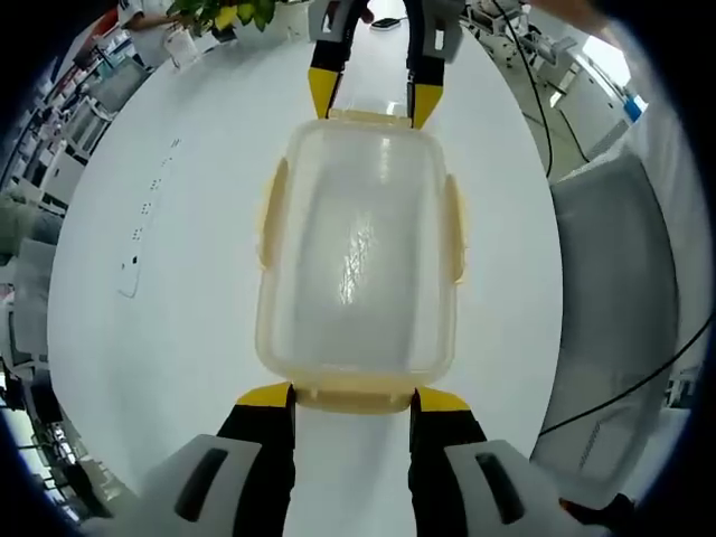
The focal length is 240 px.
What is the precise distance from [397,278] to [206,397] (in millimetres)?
239

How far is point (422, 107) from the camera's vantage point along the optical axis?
0.130 m

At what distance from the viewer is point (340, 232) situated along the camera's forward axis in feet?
0.589

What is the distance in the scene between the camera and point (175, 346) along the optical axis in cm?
21.2

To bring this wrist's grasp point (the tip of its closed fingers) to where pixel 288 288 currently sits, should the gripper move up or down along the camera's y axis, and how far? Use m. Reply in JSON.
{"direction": "up", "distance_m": 0.043}

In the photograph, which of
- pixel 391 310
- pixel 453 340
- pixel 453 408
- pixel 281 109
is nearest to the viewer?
pixel 453 408

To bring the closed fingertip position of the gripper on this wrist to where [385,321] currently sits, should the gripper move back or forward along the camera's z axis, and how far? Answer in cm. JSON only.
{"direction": "forward", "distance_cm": 4.2}

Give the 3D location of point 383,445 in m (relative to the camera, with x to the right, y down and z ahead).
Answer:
(0.030, 0.168, 0.192)

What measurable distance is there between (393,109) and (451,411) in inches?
13.60

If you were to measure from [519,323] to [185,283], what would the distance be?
15.09 inches

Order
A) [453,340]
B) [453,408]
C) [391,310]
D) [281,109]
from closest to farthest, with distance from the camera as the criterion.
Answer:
[453,408]
[391,310]
[453,340]
[281,109]

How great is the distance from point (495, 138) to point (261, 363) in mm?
421

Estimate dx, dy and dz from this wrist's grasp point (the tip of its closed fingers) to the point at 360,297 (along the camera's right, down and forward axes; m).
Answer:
(0.008, -0.037, 0.045)

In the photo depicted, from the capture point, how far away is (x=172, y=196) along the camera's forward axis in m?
0.249

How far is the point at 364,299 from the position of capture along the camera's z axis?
0.554ft

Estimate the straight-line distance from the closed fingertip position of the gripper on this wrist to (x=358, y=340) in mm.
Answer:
40

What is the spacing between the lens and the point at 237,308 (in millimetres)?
219

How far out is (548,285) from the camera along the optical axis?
0.219 metres

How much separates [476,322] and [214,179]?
35.2 centimetres

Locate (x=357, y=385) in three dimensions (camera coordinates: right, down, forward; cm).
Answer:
(0.2, 5.2, 10.7)

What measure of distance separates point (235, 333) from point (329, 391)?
154 mm

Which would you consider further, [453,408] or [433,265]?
[433,265]

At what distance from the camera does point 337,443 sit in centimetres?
19.4

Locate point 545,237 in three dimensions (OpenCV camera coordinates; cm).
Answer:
(25.0, -5.2, 23.0)

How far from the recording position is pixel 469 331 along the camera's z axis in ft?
0.696

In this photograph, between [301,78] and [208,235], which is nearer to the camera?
[208,235]

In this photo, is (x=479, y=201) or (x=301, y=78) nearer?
(x=479, y=201)
